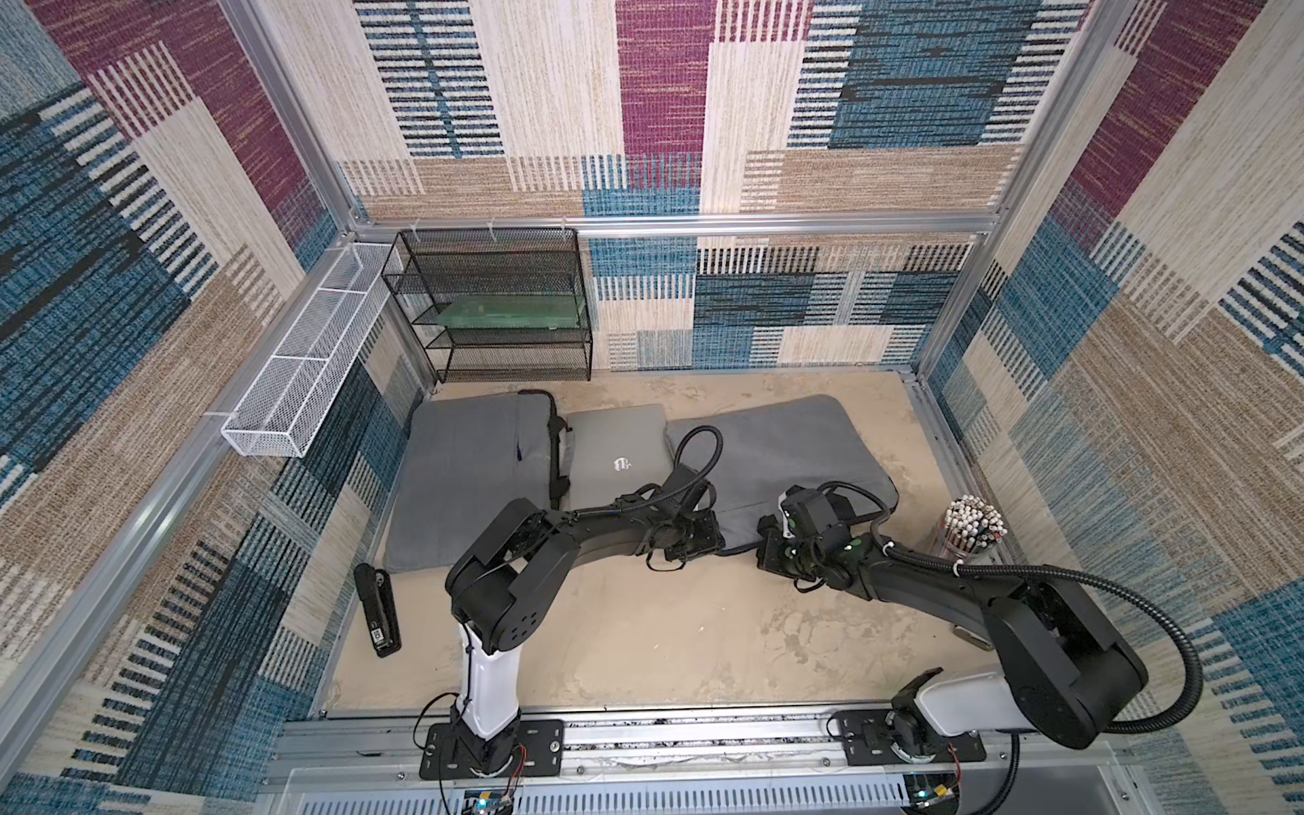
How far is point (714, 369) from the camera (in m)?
1.269
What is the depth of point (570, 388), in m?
1.216
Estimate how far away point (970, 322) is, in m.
1.094
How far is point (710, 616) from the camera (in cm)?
86.9
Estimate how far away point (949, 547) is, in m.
0.799
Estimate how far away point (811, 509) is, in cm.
71.5
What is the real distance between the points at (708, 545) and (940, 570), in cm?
36.2
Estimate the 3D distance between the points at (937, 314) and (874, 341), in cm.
14.1
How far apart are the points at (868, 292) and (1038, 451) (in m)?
0.448
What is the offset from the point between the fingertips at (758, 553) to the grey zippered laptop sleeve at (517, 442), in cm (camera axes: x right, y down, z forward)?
-47.2, -19.3, 15.6
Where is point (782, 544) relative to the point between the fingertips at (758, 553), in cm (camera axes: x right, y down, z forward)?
1.8, -3.9, -9.5
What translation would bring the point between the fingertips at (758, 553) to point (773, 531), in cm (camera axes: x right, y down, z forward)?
0.5, -5.9, -9.2
